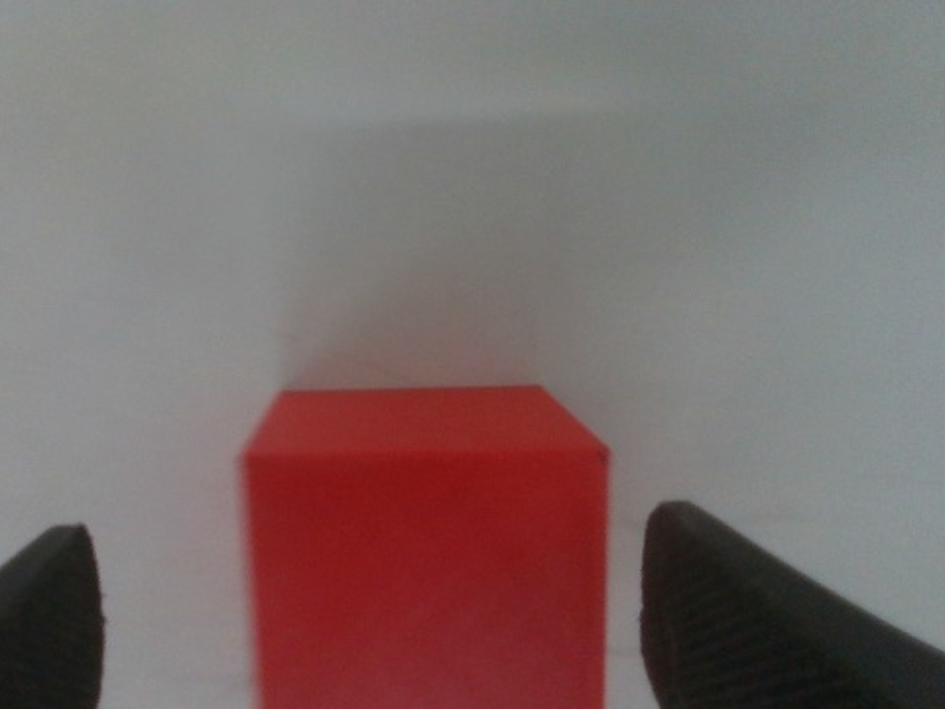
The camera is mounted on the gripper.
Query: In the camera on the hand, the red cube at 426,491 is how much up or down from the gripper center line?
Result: Up 0.4 inches
